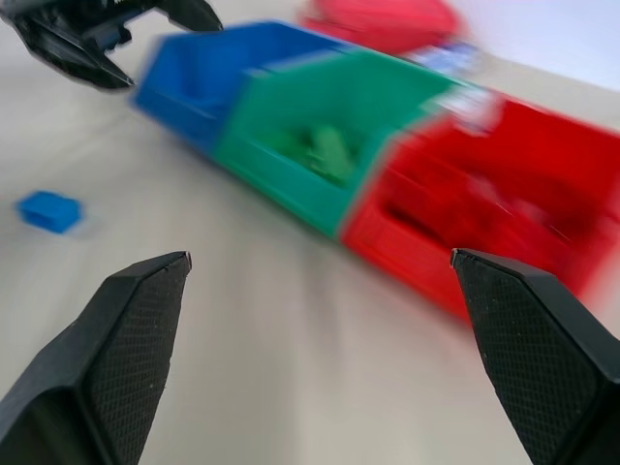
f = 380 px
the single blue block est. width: 3 cm.
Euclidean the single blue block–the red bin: 29 cm.
